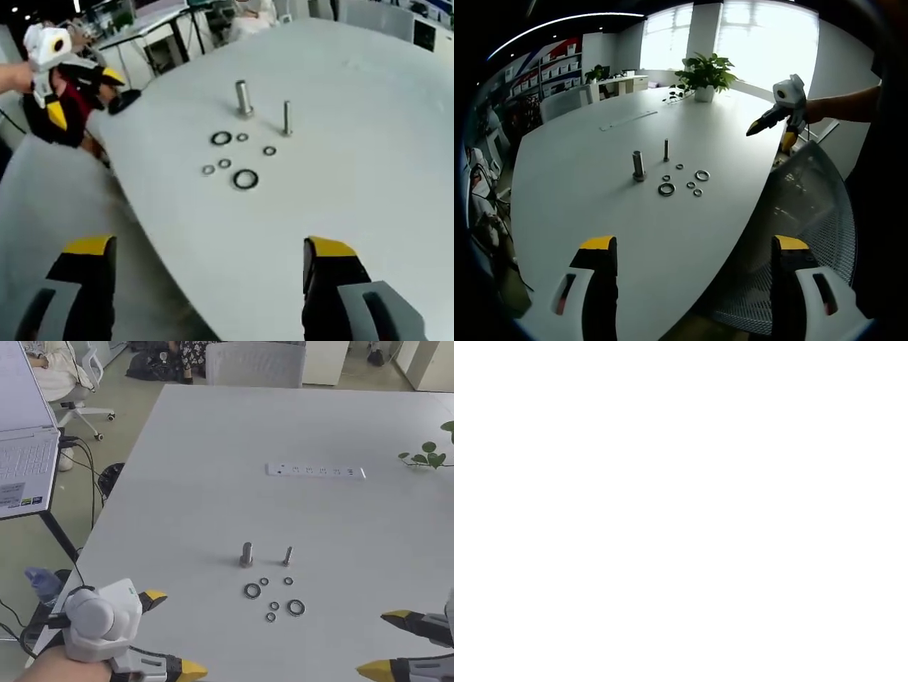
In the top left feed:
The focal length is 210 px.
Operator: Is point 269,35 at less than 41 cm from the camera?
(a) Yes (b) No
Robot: b
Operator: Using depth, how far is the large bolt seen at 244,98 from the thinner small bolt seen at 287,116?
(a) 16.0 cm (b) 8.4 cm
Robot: b
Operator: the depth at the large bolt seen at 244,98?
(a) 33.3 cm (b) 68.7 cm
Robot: a
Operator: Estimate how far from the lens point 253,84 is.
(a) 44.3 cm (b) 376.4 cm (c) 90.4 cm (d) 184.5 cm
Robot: a
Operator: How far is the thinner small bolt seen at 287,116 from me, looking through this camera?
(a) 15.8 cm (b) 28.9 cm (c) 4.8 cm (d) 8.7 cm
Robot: b
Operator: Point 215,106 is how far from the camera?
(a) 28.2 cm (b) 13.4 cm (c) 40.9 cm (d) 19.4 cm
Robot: c
